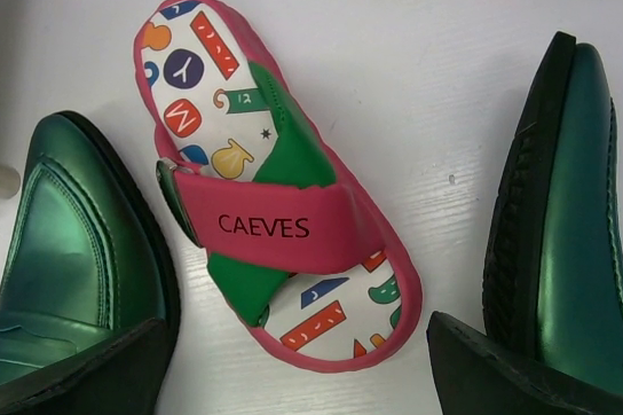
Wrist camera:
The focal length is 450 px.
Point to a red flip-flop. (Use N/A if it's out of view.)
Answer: column 276, row 208
